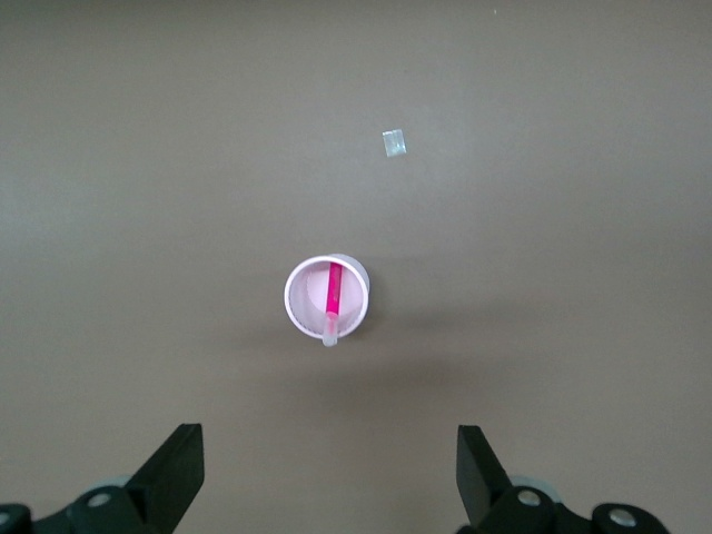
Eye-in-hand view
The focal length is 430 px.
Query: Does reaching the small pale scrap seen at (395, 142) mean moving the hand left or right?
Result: right
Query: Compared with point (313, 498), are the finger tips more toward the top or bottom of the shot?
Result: top
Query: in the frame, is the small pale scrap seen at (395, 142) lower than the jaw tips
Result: no
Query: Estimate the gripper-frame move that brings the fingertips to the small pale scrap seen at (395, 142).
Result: 5.4 cm to the right, 18.7 cm up and 38.2 cm forward
